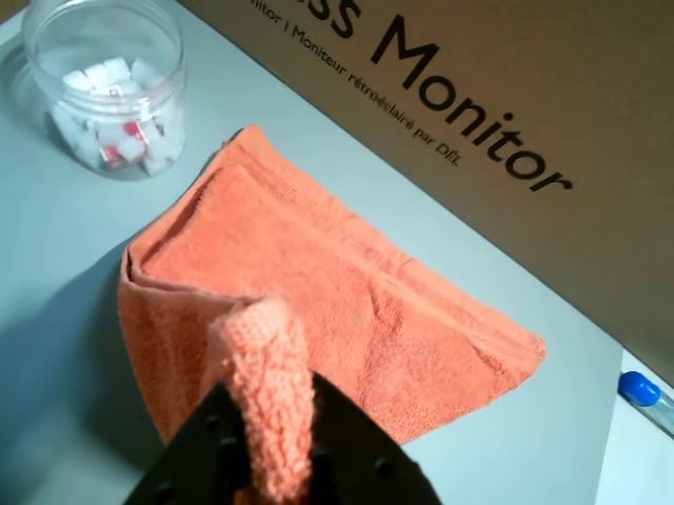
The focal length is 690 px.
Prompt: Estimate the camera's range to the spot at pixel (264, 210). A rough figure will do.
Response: ~30 cm

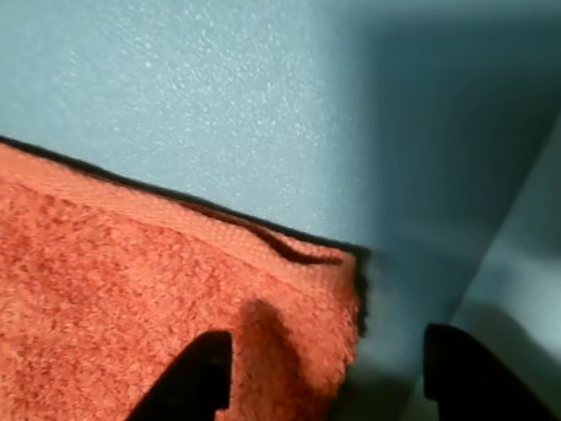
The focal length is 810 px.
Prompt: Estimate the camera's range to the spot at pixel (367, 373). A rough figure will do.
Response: ~16 cm

